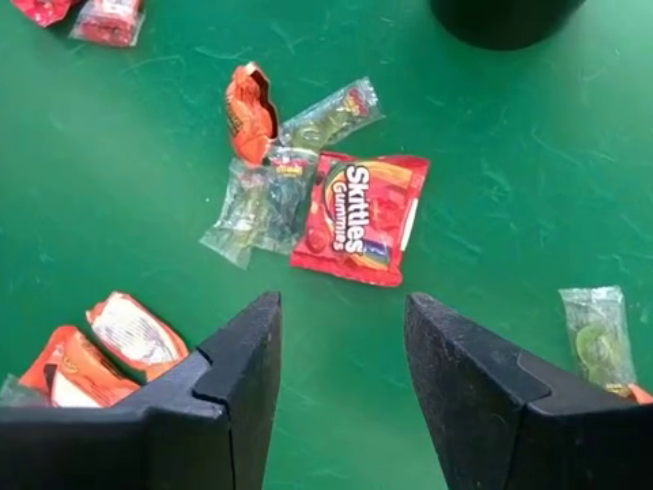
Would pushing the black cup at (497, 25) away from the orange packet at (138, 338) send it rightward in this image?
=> yes
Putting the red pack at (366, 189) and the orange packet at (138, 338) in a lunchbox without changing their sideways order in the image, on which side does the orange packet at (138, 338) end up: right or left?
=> left
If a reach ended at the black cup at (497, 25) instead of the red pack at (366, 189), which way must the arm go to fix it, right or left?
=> left
